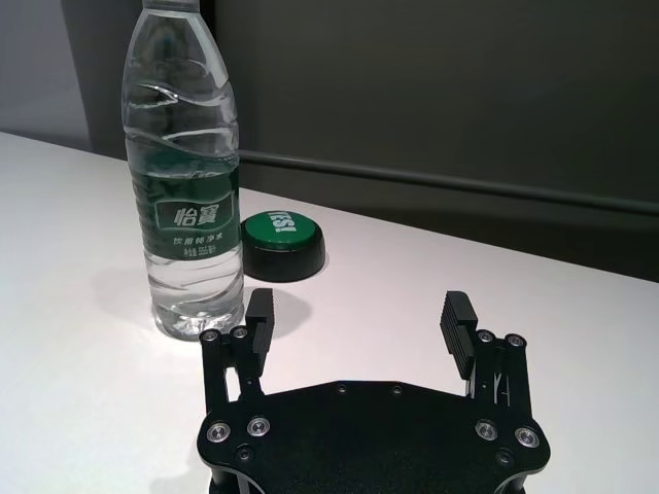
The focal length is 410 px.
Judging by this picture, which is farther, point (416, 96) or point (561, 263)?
point (416, 96)

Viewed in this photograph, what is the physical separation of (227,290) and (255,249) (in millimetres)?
73

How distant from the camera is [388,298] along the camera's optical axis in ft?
1.100

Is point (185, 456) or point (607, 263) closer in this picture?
point (185, 456)

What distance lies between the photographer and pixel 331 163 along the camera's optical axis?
73.9cm

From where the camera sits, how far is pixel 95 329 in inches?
10.77

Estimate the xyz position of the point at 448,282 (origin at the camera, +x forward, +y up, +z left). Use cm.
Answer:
(36.6, -2.8, -10.5)

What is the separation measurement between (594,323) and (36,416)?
1.287 feet

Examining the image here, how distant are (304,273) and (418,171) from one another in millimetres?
622

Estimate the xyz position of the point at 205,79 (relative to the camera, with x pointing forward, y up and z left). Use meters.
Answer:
(0.200, 0.085, 0.063)

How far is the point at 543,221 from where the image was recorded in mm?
897

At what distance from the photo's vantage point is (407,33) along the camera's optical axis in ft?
2.499

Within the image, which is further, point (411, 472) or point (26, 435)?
point (26, 435)

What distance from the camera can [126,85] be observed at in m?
0.191

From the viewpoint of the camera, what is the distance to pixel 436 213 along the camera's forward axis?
3.075 ft

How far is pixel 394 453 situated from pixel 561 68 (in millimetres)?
860

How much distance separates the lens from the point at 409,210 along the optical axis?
94.6 cm

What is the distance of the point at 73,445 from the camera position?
0.666ft

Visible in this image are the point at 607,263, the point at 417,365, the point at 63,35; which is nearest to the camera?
the point at 417,365

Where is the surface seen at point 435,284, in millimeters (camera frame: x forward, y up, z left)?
(360, -29, -91)

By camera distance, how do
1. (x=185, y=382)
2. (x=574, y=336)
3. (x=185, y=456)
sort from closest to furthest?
(x=185, y=456), (x=185, y=382), (x=574, y=336)

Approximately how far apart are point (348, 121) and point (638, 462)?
766 millimetres

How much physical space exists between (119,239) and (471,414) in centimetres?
36.4
